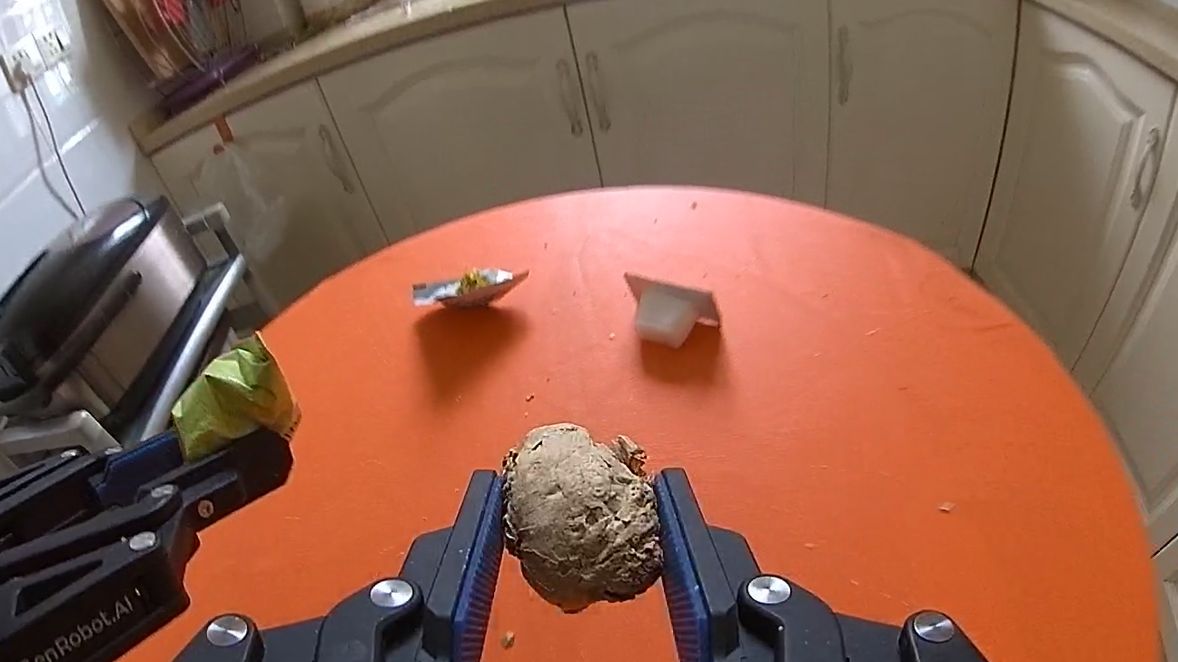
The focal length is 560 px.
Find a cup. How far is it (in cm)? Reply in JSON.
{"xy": [668, 311], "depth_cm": 27.4}
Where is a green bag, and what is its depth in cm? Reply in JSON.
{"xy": [232, 393], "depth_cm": 13.2}
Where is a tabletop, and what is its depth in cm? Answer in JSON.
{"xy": [950, 425], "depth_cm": 21.0}
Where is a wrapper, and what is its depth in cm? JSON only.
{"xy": [470, 289], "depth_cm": 32.4}
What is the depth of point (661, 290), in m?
0.277
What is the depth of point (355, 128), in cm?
86.0
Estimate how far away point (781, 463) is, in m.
0.220
